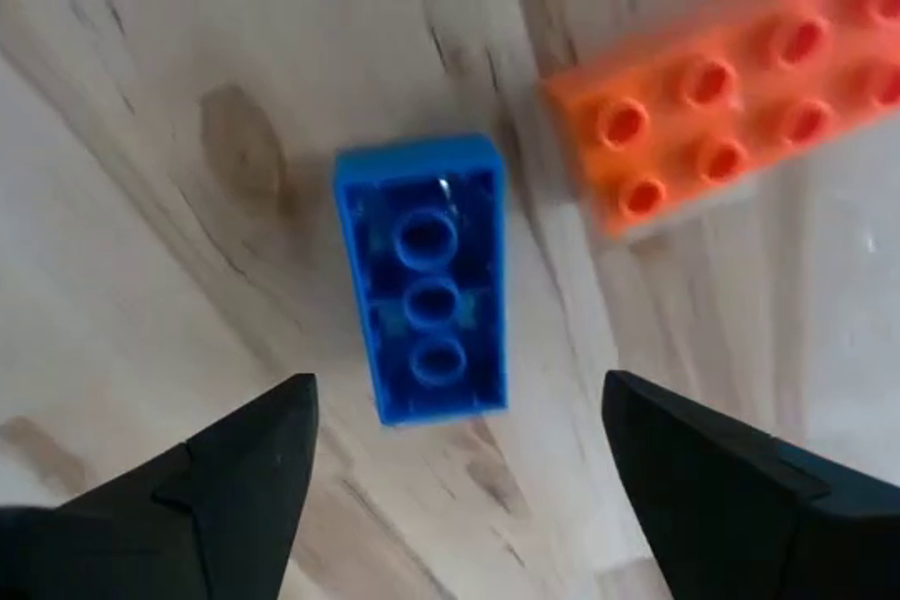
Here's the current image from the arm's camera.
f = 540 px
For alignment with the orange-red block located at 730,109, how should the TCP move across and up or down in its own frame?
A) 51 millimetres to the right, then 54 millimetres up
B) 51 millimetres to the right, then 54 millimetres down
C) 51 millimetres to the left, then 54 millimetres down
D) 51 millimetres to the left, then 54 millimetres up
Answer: A
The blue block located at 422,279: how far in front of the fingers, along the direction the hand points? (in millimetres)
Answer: 12 millimetres
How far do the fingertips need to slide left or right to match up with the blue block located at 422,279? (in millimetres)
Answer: 9 millimetres to the left
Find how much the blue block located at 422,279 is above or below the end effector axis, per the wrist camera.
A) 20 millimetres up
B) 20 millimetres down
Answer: A
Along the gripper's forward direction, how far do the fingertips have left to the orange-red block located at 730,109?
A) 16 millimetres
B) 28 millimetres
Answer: A
